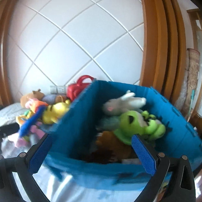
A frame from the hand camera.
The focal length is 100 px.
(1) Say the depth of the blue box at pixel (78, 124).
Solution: 29.3 cm
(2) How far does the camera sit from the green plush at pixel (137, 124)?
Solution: 31.8 cm
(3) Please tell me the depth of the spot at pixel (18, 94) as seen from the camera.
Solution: 85.9 cm
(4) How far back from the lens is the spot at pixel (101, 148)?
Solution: 37.7 cm
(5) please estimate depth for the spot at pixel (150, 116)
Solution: 36.7 cm
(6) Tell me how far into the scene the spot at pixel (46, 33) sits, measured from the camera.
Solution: 63.1 cm
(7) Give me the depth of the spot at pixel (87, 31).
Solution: 66.7 cm
